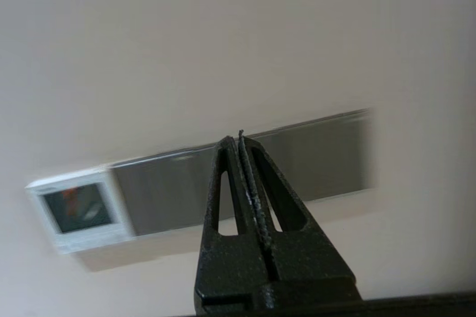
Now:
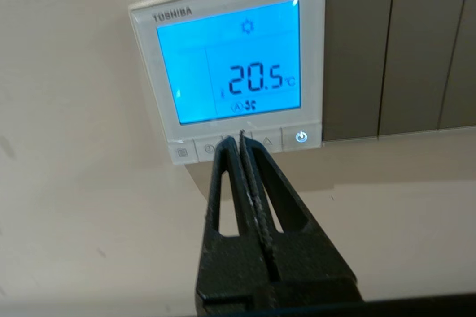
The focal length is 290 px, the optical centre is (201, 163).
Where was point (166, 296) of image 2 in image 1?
out of view
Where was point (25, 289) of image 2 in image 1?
out of view
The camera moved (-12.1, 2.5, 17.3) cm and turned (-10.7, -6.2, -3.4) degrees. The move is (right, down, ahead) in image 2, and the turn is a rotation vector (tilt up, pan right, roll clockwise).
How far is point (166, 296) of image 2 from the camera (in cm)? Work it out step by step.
Same point in image 1: out of view, so can't triangulate
Depth: about 26.0 cm
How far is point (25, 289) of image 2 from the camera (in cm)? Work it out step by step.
Same point in image 1: out of view, so can't triangulate
Depth: about 27.3 cm
